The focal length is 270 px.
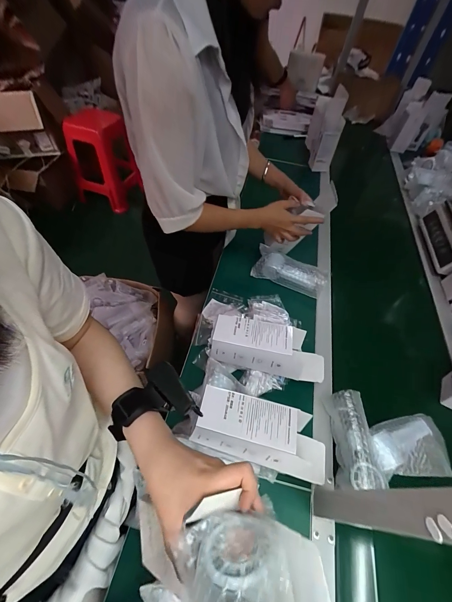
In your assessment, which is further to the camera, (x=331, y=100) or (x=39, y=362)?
(x=331, y=100)

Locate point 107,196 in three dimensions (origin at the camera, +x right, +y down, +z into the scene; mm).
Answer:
(-836, -739, 1895)

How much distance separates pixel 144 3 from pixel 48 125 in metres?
1.74

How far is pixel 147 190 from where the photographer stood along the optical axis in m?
0.52

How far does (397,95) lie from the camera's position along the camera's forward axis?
49.30 inches

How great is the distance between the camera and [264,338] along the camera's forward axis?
0.56 m

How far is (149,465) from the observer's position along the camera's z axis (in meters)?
0.27

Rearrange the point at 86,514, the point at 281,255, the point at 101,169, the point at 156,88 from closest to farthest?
1. the point at 86,514
2. the point at 156,88
3. the point at 281,255
4. the point at 101,169

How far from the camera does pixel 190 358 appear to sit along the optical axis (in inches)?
24.36

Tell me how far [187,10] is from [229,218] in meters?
0.34

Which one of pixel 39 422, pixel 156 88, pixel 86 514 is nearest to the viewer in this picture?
pixel 39 422

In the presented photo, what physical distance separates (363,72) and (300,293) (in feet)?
4.49

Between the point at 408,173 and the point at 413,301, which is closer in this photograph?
the point at 413,301

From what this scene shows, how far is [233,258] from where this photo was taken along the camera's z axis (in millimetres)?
867

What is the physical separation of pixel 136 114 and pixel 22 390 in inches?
16.64

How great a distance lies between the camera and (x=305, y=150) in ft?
4.21

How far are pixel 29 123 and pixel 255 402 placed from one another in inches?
81.21

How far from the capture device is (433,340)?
92.0cm

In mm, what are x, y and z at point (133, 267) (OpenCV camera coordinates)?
(-739, -266, 2132)

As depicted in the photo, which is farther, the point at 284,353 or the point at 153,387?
the point at 284,353

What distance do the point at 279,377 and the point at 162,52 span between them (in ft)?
1.92

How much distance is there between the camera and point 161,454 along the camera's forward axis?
0.27 meters

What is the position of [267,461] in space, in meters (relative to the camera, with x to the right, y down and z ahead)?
(0.069, 0.268, 0.446)
